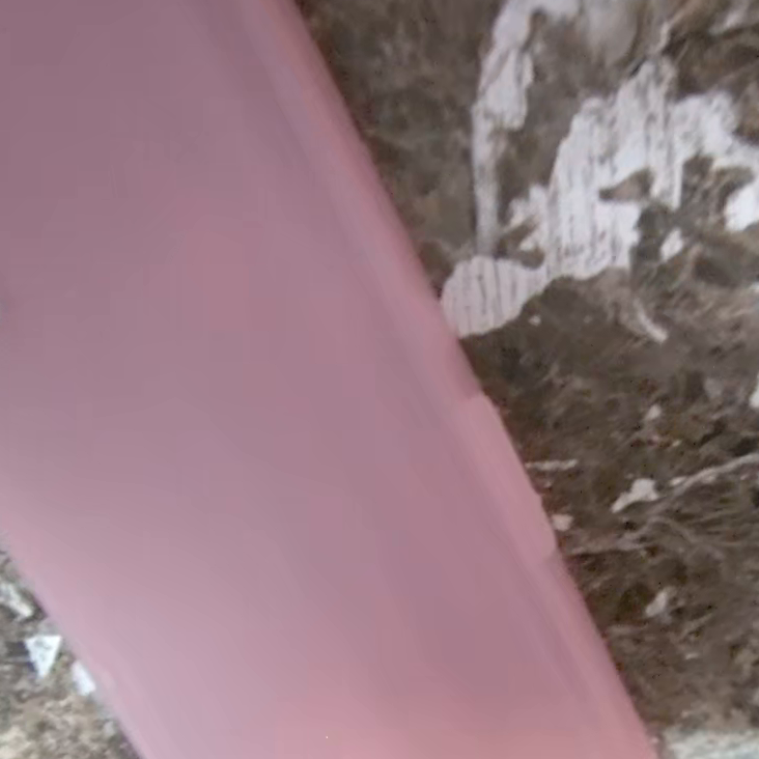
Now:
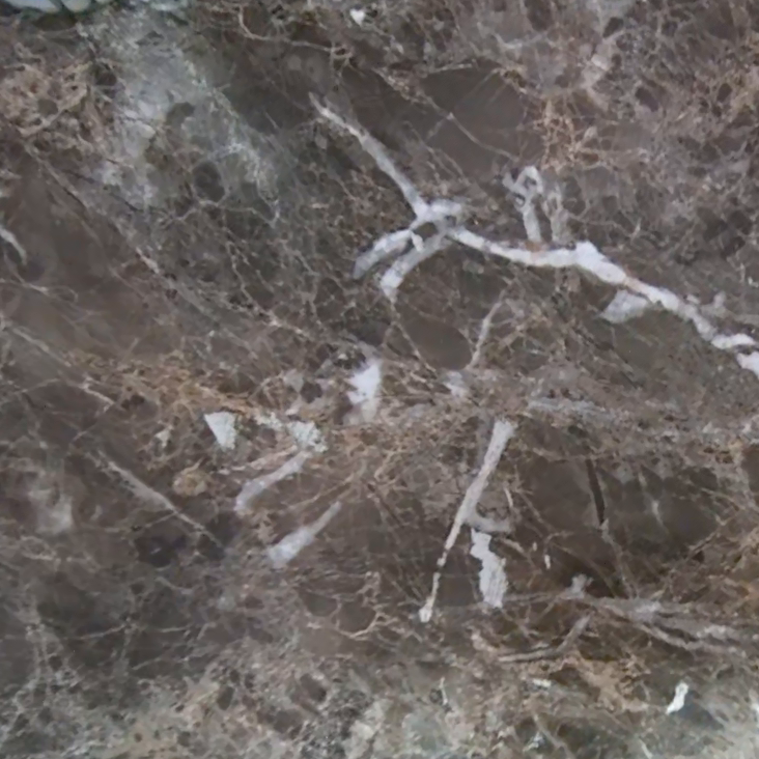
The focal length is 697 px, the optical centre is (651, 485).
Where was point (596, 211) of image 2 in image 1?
out of view
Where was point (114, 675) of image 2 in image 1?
out of view
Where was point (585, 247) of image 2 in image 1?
out of view
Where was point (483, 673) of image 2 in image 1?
out of view
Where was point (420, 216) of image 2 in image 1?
out of view
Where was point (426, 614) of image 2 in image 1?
out of view
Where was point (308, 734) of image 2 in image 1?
out of view
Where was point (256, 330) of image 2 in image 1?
out of view
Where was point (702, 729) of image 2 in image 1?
out of view
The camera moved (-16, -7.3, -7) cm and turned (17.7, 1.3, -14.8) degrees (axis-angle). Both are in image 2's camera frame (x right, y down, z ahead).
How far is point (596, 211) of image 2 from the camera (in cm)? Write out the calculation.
Same point in image 1: out of view, so can't triangulate
Estimated depth ≈ 19.9 cm
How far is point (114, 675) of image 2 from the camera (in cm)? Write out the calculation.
Same point in image 1: out of view, so can't triangulate
Estimated depth ≈ 18.4 cm
